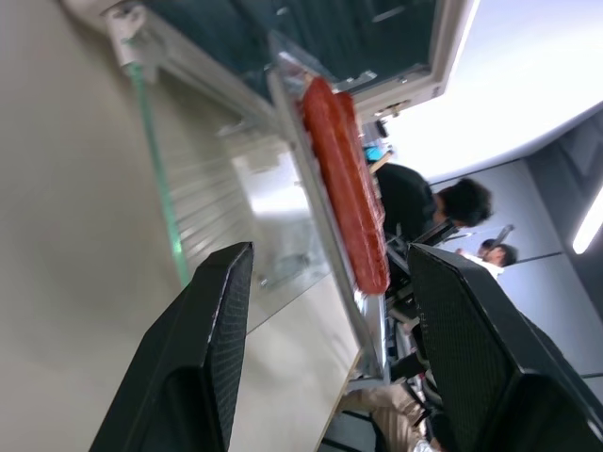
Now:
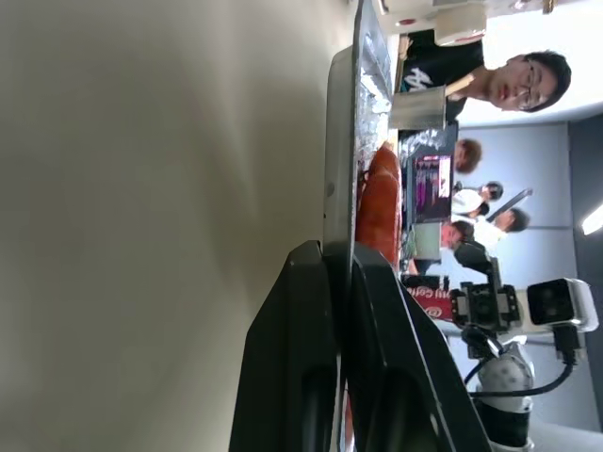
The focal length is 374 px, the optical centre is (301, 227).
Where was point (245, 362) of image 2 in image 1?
on the gripper
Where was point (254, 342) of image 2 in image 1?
on the gripper
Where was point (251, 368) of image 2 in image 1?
on the gripper
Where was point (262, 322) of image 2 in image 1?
on the gripper
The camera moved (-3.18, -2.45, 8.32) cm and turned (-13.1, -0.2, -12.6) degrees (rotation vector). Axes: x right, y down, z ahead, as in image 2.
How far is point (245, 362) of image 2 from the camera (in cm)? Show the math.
Match in image 1: it moves with the camera, so can't triangulate
Depth by eye ≈ 6.3 cm
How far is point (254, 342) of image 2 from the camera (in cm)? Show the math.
Match in image 1: it moves with the camera, so can't triangulate
Depth by eye ≈ 6.5 cm
